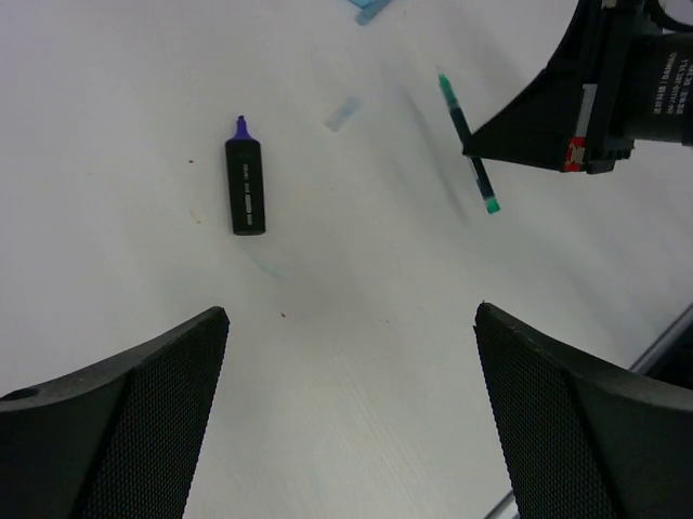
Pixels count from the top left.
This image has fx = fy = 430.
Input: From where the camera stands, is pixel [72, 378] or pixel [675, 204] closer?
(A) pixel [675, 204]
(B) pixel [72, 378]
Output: (B)
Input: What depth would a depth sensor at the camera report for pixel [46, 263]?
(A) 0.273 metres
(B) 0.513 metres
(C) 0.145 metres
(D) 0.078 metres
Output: (A)
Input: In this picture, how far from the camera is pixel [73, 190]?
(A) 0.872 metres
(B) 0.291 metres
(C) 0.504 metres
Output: (B)
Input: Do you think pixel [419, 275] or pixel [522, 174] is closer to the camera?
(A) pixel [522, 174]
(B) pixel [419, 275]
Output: (B)
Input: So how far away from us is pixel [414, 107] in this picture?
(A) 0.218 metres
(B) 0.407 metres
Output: (B)
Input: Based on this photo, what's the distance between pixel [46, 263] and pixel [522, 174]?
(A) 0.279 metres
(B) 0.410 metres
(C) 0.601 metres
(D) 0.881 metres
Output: (B)
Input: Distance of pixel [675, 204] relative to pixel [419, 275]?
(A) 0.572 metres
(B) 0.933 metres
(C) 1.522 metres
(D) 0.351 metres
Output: (D)
